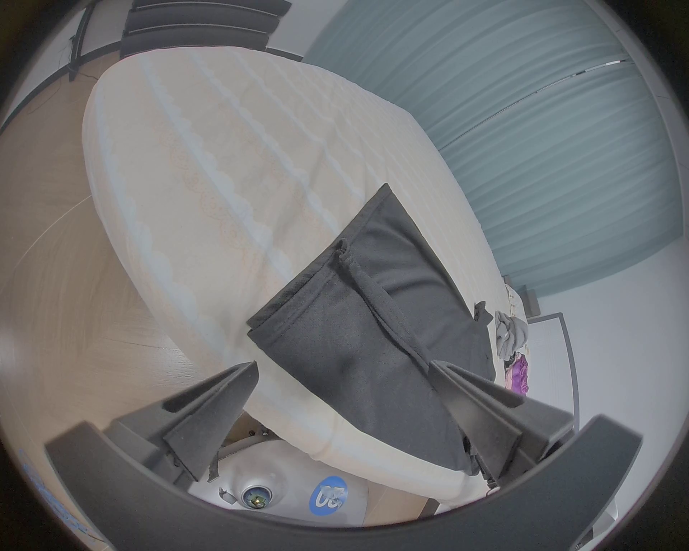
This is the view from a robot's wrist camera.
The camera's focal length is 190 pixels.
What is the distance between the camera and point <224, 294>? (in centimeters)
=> 11.6 cm.
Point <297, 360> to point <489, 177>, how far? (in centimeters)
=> 172.4 cm.
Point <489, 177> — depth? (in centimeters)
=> 110.2 cm.
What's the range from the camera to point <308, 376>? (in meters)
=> 0.128 m.
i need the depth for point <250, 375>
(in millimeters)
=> 86 mm.
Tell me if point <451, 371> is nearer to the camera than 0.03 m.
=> Nope.
